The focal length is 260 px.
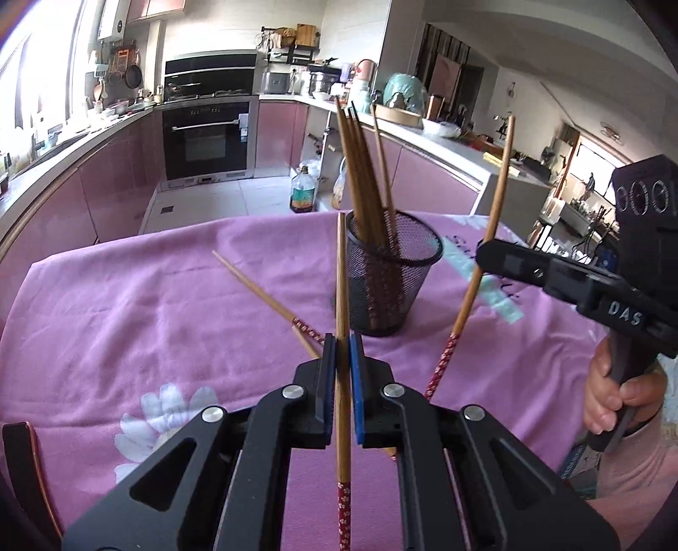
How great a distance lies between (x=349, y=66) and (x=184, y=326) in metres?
1.97

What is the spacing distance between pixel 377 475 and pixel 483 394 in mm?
128

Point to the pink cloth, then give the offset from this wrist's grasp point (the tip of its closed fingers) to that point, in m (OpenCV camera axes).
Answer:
(148, 322), offset (-0.182, 0.013, 0.066)

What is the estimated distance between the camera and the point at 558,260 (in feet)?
0.32

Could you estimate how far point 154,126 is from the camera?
1418mm

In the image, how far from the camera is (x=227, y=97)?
5.224 ft

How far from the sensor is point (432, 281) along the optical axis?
0.32m

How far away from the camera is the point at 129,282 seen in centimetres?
22.3

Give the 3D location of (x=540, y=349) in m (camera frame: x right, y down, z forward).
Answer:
(0.256, 0.098, 0.248)

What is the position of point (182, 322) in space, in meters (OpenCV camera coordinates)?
(-0.146, 0.047, 0.207)

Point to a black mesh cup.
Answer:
(392,280)

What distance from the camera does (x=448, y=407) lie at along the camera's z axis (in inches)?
7.46

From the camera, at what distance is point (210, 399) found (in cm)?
16.2

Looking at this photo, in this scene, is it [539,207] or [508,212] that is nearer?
[508,212]

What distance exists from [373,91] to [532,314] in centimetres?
165.6

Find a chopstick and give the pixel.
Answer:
(341, 276)

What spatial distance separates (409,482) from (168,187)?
97.40 inches

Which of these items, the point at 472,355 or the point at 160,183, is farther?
the point at 160,183

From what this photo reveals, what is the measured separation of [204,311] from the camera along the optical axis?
0.731ft

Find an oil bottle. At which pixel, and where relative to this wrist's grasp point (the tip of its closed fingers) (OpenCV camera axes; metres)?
(303, 191), offset (-0.249, -0.586, 1.582)

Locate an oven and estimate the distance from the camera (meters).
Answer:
[206, 140], 1.756 meters

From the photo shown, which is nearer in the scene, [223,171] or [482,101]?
[223,171]
